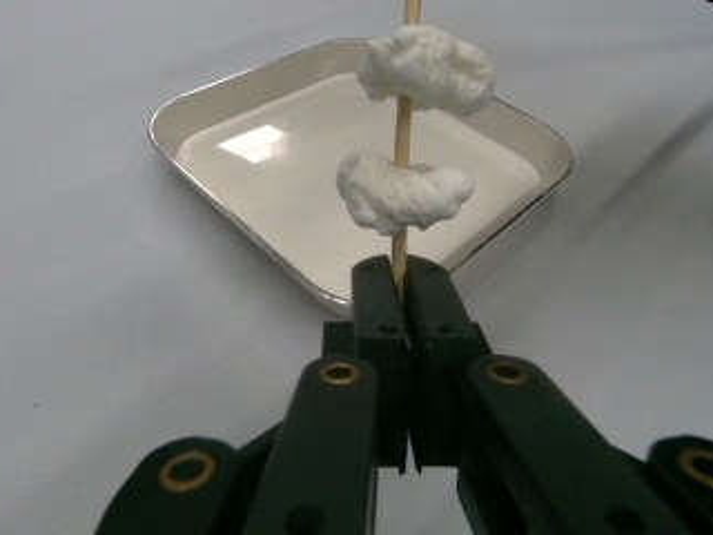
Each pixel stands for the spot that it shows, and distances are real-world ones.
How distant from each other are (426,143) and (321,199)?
69 millimetres

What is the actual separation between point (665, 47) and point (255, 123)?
1.003 ft

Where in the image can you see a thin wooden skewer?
(404,123)

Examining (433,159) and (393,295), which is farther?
(433,159)

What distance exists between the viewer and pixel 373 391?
0.219ft

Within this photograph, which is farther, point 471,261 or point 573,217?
point 573,217

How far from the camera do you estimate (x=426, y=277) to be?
9.6 centimetres

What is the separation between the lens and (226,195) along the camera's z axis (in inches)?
8.10

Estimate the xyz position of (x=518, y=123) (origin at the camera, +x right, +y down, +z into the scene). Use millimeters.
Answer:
(80, -71, 240)

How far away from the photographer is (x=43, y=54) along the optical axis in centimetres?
27.0

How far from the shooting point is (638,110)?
0.948ft

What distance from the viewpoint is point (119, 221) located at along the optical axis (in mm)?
193

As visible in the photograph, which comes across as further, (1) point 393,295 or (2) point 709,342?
(2) point 709,342

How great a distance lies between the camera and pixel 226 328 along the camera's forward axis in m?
0.166

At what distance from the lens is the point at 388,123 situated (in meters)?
0.252

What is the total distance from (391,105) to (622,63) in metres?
0.181

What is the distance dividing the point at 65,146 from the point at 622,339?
25.1cm

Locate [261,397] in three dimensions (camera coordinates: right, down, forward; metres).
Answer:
(-0.030, 0.041, 0.151)
